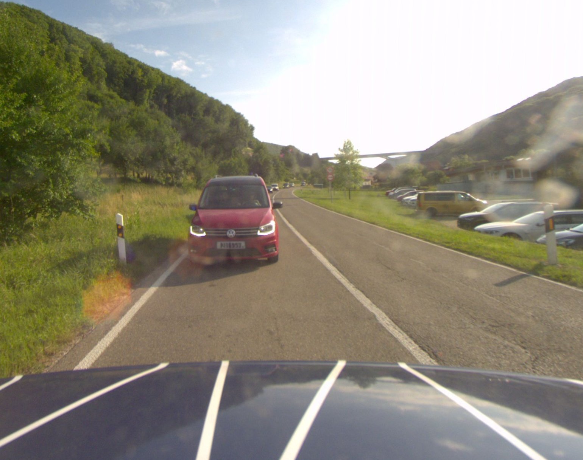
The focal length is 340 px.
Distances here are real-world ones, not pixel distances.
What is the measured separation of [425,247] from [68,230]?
11246 millimetres

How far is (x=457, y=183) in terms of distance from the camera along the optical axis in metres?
78.4

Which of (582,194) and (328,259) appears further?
(582,194)

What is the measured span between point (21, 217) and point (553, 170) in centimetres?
4631

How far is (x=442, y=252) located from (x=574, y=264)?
3162mm

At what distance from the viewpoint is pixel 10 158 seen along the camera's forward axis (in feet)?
24.5

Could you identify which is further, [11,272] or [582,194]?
[582,194]

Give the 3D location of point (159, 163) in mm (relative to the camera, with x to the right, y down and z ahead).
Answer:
(-14440, -7120, 34962)

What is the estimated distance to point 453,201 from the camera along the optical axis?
29.1 m

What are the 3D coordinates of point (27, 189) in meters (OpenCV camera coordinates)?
(-7.67, -1.11, 8.69)

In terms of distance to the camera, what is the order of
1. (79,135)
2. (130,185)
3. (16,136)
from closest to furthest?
(16,136)
(79,135)
(130,185)

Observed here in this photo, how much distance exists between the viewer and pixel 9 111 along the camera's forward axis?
7292 mm

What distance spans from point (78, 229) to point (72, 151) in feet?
13.3

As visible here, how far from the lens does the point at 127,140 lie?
29103mm

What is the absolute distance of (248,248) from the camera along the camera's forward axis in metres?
6.18

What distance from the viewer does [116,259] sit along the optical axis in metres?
6.21

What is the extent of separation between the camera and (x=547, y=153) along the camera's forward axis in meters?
33.8

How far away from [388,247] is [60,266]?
7.81m

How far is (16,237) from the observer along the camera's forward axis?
25.3ft

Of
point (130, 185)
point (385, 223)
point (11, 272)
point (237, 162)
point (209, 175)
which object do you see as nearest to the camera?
point (11, 272)

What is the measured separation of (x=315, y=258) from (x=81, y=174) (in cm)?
817

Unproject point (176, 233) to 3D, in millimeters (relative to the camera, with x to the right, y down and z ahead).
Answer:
(-3703, 135, 10524)

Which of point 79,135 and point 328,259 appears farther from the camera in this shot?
point 79,135
